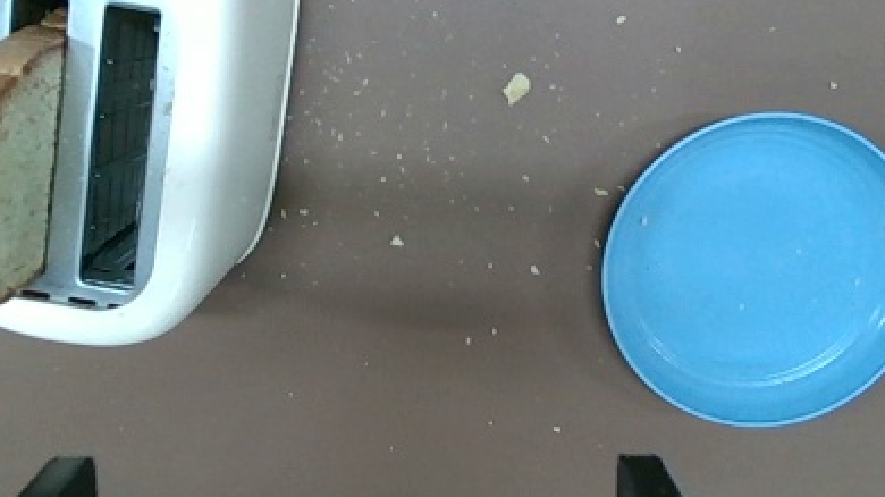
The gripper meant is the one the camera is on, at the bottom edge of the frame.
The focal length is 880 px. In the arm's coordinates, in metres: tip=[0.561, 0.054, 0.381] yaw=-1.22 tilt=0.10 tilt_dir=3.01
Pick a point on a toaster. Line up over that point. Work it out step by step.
Toaster: at (194, 41)
Going straight down, the gripper lands at: (428, 131)
Gap right in the picture ≈ -0.096 m
Gap up in the picture ≈ 0.067 m
Picture right, in the arm's axes = (cos(yaw), sin(yaw)) = (cos(-1.22), sin(-1.22)) = (0.344, -0.939)
Picture up, in the arm's axes = (-sin(yaw), cos(yaw)) = (0.939, 0.344)
Move = gap right × picture right + gap up × picture up = -0.096 × (0.344, -0.939) + 0.067 × (0.939, 0.344) = (0.030, 0.113) m
Goal = tip + move = (0.561, 0.054) + (0.030, 0.113) = (0.591, 0.167) m
Distance to move = √(0.030² + 0.113²) = 0.117 m
Lined up to begin with (within 0.02 m)? 0.117 ≥ 0.02, so no
